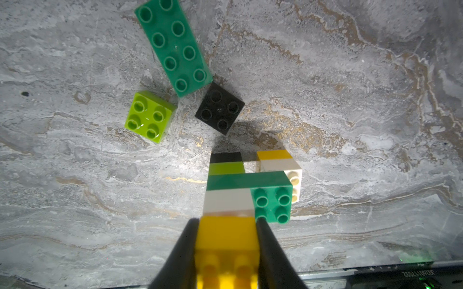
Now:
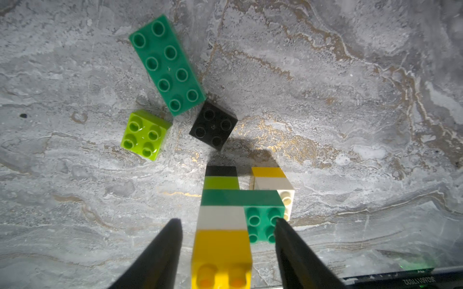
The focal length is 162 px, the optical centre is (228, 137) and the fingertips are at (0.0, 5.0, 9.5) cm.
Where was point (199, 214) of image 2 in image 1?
[204, 199]
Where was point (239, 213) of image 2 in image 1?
[246, 198]
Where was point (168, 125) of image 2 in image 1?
[173, 108]
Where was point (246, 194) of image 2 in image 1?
[253, 176]
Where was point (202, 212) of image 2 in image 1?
[208, 197]
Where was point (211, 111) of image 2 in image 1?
[218, 92]
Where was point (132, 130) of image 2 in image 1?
[136, 110]
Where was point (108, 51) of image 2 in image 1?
[112, 27]
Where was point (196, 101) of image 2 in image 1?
[203, 81]
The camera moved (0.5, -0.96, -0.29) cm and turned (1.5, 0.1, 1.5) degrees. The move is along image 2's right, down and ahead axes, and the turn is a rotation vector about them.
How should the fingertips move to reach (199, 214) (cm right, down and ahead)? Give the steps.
In image 1: (204, 199)
Lens distortion: small, but non-square pixels can throw off triangulation
Depth by eye ≈ 11.0 cm
Right of the camera ≈ -1.9 cm
Down from the camera ≈ 4.9 cm
From the fingertips = (right, down, depth) − fingertips = (-1.9, 4.9, 11.0) − (0.0, 5.0, 9.5) = (-1.9, -0.1, 1.5) cm
Between the fingers? maybe
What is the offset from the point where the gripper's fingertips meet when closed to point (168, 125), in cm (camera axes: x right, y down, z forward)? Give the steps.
In image 1: (173, 108)
Lens distortion: small
Without the rotation = (173, 108) rotated by (-1.5, -0.1, -1.5) degrees = (172, 114)
Shift in y = 114 − 125 = -11 px
Pixels from centre = 114 − 137 = -23 px
Depth = (focal length × move down − pixels from centre × move ahead) / shift = (162 × (-0.96) − (-23) × (-0.29)) / (-11) = (-155.52 − 6.67) / (-11) = -162.19 / (-11) = 14.7 cm
Right of the camera = (x − centre x) × depth / focal length = (168 − 228) × 14.7 / 162 = -5.4 cm
Down from the camera = (y − centre y) × depth / focal length = (125 − 137) × 14.7 / 162 = -1.1 cm
From the fingertips = (right, down, depth) − fingertips = (-5.4, -1.1, 14.7) − (0.0, 5.0, 9.5) = (-5.4, -6.1, 5.2) cm
Between the fingers? no
